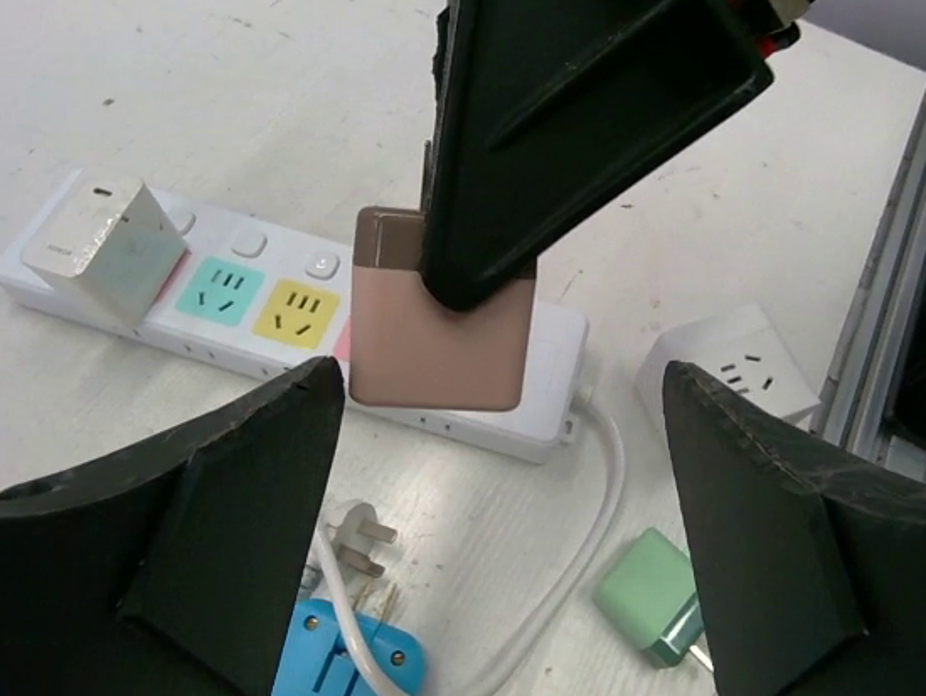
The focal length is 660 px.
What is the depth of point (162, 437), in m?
0.098
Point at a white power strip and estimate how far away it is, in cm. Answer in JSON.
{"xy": [246, 268], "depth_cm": 34.4}
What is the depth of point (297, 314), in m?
0.334
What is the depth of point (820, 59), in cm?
53.5
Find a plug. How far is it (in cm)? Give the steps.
Pixel: (108, 248)
Endpoints: (69, 300), (152, 196)
Span in pixels = √((152 - 69)² + (300 - 196)²) = 133 px
Actual span ≈ 5.8 cm
Distance = focal length × actual span / span in pixels = 660 × 5.8 / 133 = 28.8 cm
